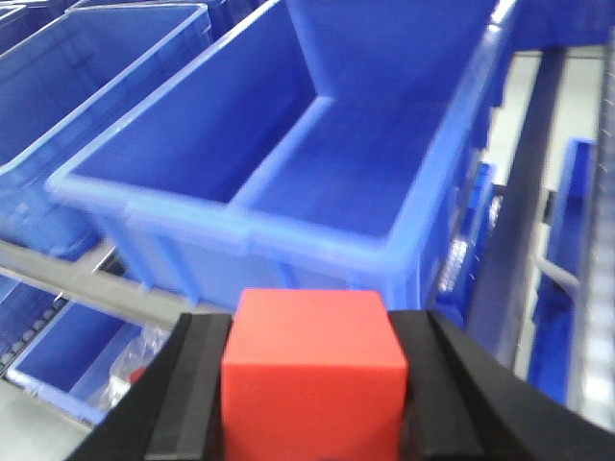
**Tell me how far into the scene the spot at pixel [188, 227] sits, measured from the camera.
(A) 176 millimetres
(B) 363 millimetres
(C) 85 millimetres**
(B)

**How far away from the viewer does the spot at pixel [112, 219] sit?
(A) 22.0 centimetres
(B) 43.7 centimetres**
(B)

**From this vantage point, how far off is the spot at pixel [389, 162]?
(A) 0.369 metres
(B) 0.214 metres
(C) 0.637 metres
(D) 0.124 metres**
(C)

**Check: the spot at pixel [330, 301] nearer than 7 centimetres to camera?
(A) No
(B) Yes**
(A)

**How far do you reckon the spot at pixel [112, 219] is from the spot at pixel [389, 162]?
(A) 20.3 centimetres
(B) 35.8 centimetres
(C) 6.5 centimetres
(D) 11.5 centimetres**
(B)

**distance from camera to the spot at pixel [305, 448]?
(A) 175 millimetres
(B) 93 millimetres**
(B)

